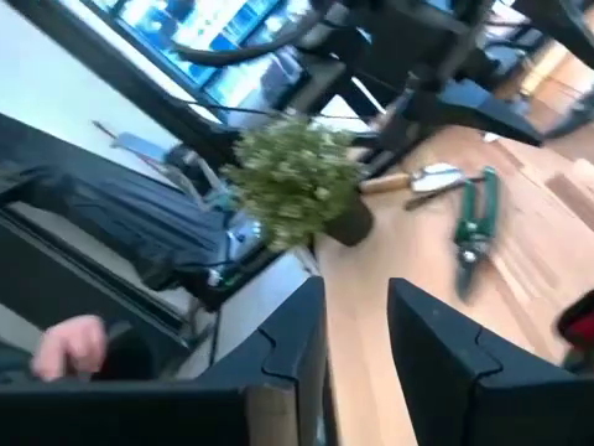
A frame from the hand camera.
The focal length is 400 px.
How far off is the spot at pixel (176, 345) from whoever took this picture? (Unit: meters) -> 2.829 meters.
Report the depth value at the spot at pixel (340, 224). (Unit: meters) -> 0.568 meters.
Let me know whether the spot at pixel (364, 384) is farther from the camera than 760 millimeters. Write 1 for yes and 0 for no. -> 0
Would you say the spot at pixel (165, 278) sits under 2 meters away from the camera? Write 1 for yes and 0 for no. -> 1
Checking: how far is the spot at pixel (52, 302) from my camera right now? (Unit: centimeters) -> 264.6 centimeters.
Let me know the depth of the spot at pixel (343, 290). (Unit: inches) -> 22.0 inches.
